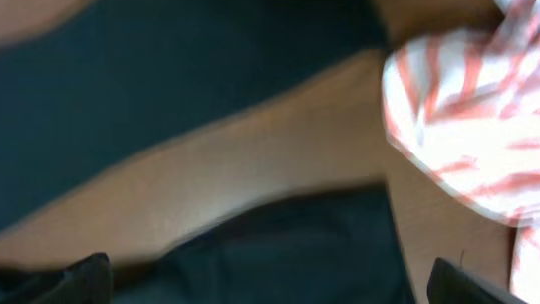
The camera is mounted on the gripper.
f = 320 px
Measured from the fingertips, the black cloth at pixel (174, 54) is 8.0 inches away.
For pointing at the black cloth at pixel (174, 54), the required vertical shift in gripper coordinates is up.
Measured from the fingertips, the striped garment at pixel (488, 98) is 6.9 inches away.
